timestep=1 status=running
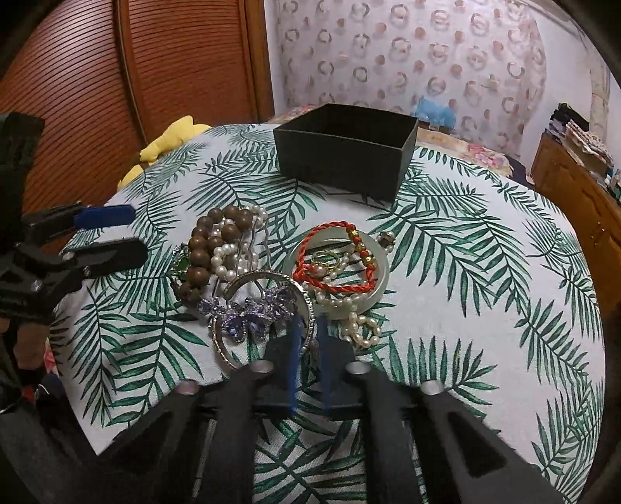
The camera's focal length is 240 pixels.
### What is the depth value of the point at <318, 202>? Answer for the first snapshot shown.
Roughly 21.9 centimeters from the viewpoint.

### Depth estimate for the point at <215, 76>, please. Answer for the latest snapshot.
The point at <215, 76> sits about 84.7 centimeters away.

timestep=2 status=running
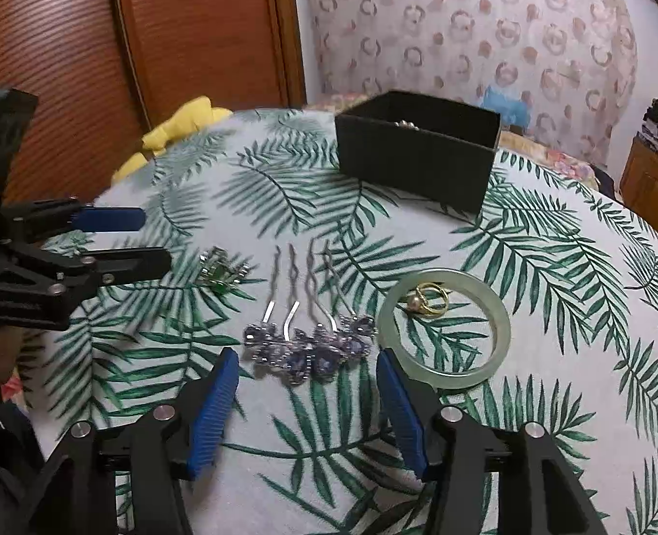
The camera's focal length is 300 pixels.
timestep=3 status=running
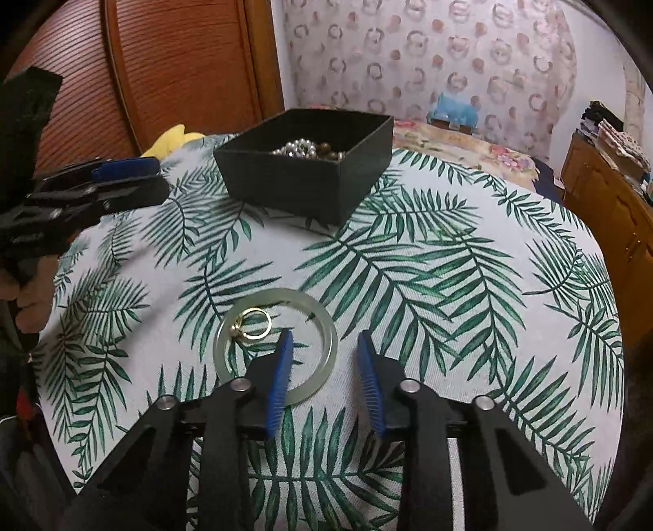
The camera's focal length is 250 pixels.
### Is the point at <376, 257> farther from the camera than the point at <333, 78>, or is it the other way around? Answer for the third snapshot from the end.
The point at <333, 78>.

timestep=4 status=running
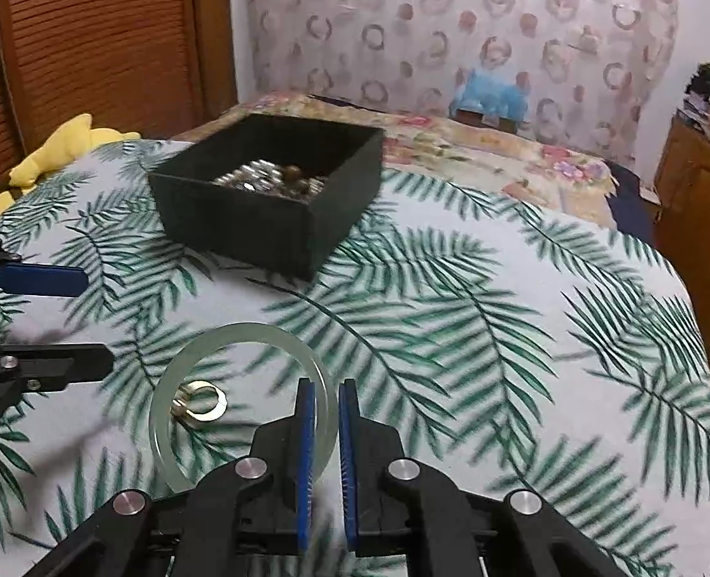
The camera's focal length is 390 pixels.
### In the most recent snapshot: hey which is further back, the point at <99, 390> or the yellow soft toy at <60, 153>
The yellow soft toy at <60, 153> is the more distant one.

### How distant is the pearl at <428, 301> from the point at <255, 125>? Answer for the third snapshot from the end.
My estimate is 35.8 centimeters.

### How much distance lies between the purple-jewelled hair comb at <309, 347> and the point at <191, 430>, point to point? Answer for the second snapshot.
Around 7.3 centimeters.

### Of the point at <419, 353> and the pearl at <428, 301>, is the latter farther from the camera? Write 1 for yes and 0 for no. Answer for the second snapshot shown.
1

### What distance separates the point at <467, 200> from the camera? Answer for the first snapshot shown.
About 21.3 centimeters from the camera.

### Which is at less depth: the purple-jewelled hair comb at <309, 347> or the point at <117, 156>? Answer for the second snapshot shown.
The purple-jewelled hair comb at <309, 347> is in front.

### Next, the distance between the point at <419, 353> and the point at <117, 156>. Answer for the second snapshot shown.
About 102.6 centimeters.

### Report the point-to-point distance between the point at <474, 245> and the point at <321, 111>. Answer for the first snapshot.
Around 24.4 centimeters, point to point.

